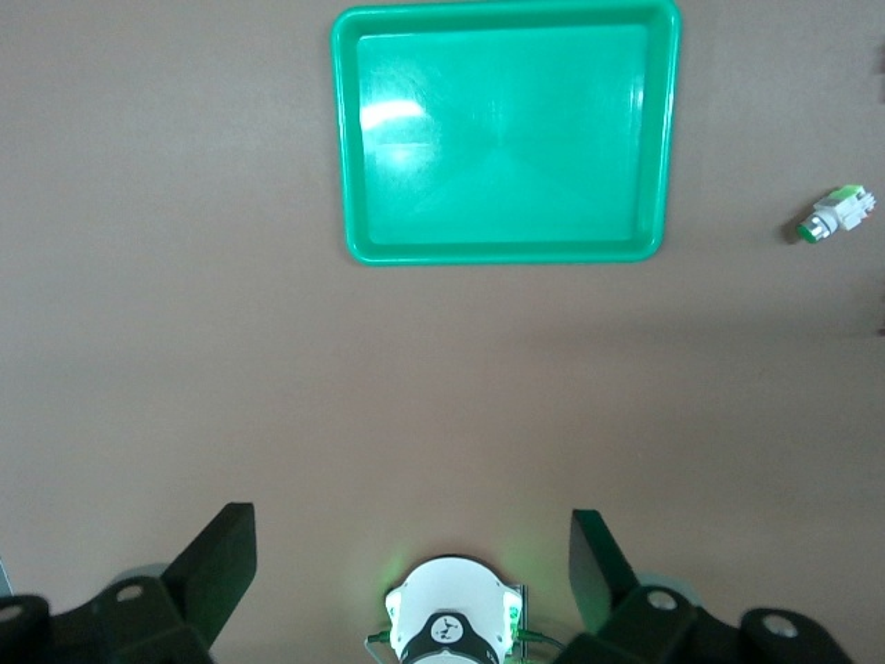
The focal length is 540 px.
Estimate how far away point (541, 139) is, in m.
0.559
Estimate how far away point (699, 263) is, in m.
0.592
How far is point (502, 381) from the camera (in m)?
0.645
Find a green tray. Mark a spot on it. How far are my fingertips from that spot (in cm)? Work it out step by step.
Where the fingertips would meet: at (413, 540), depth: about 16.4 cm
Green tray: at (504, 253), depth: about 58.4 cm
Ahead = object depth - fingertip depth = 58.4 - 16.4 = 42.0 cm
Right of the fingertips: about 7.2 cm
Down from the fingertips: about -15.4 cm
Straight-line distance = sqrt(ahead^2 + right^2 + down^2) = sqrt(42.0^2 + 7.2^2 + (-15.4)^2) = 45.3 cm
